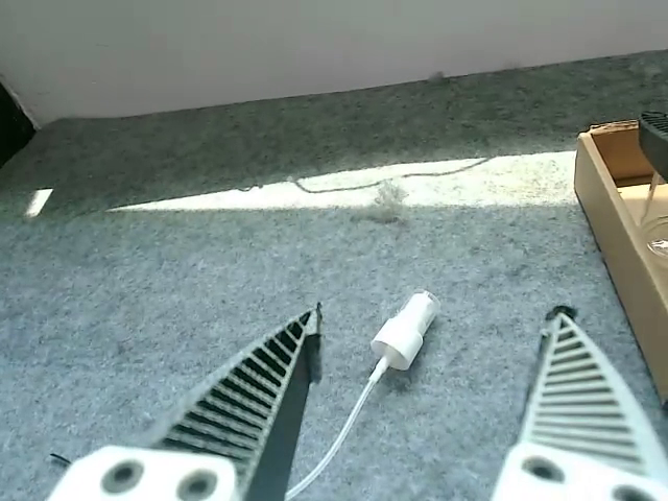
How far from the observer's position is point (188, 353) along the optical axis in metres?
0.287

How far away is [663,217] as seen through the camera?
0.271m

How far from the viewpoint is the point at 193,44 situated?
0.444 m

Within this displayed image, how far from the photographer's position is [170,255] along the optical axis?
35.0cm

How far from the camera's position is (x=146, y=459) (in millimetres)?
77

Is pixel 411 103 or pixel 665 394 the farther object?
pixel 411 103

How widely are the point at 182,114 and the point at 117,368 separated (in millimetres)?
293

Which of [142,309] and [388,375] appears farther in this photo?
[142,309]

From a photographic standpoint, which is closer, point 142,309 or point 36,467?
point 36,467

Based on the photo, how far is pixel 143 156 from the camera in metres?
0.453

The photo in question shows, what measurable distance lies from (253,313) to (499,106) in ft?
0.830

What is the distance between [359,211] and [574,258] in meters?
0.140

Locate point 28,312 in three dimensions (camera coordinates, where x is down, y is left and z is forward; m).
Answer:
(0.046, 0.222, 0.344)

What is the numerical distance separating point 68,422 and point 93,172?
10.27 inches

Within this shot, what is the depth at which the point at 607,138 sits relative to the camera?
278 millimetres

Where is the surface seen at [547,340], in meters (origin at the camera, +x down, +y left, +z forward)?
(0.021, -0.049, 0.109)

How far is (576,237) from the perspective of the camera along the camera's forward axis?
0.914ft

